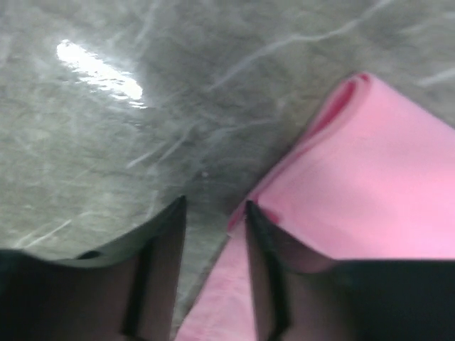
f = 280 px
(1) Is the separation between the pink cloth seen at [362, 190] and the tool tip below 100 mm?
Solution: yes
